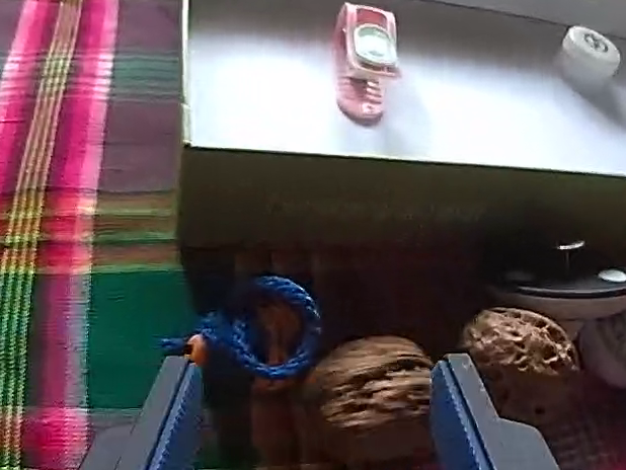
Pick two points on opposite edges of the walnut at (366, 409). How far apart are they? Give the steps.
Real size: about 2.6 cm
Edges: (366, 338), (367, 461)
Size in pixels = sqrt((367 - 366)^2 + (461 - 338)^2) = 123 px
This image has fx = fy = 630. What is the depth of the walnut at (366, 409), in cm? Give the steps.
Depth = focal length * real size / size in pixels = 630 * 2.6 / 123 = 13.3 cm
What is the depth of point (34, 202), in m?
0.160
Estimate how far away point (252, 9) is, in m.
0.241
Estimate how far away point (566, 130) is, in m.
0.234
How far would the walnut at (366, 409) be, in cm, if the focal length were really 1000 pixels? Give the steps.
Depth = focal length * real size / size in pixels = 1000 * 2.6 / 123 = 21.1 cm
